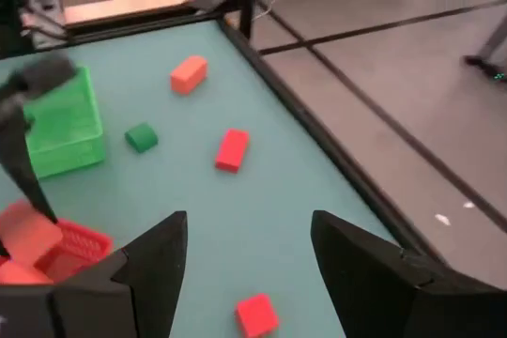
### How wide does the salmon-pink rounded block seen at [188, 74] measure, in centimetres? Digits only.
4.1

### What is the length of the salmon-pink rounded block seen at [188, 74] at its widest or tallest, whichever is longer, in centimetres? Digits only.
7.1

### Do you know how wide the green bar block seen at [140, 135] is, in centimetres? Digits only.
3.5

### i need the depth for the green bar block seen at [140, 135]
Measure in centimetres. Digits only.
39.1

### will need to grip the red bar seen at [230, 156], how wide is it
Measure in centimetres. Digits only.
3.1

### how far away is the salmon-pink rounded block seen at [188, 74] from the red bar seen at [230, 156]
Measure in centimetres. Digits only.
16.0

